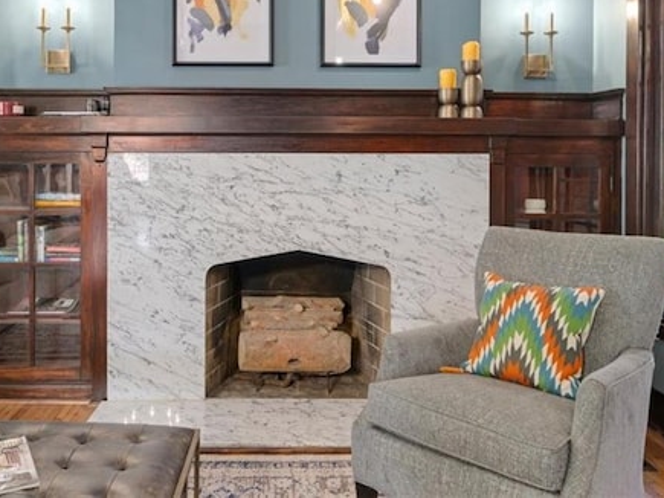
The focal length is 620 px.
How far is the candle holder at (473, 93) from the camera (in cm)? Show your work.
Edges: (472, 60), (472, 118)
Physical span ≈ 30.1 cm
Span in pixels = 118 − 60 = 58 px
Depth = focal length × physical span ÷ span in pixels = 620 × 30.1 ÷ 58 = 321.8 cm
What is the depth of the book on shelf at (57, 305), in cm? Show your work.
Edges: (37, 304), (78, 304)
Physical span ≈ 21.3 cm
Span in pixels = 78 − 37 = 41 px
Depth = focal length × physical span ÷ span in pixels = 620 × 21.3 ÷ 41 = 322.1 cm
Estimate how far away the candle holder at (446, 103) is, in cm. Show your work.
Edges: (448, 87), (448, 118)
Physical span ≈ 16.1 cm
Span in pixels = 118 − 87 = 31 px
Depth = focal length × physical span ÷ span in pixels = 620 × 16.1 ÷ 31 = 322.0 cm
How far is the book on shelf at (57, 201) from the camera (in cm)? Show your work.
Edges: (34, 201), (81, 200)
Physical span ≈ 24.3 cm
Span in pixels = √((81 − 34)² + (201 − 200)²) = 47 px
Depth = focal length × physical span ÷ span in pixels = 620 × 24.3 ÷ 47 = 320.6 cm
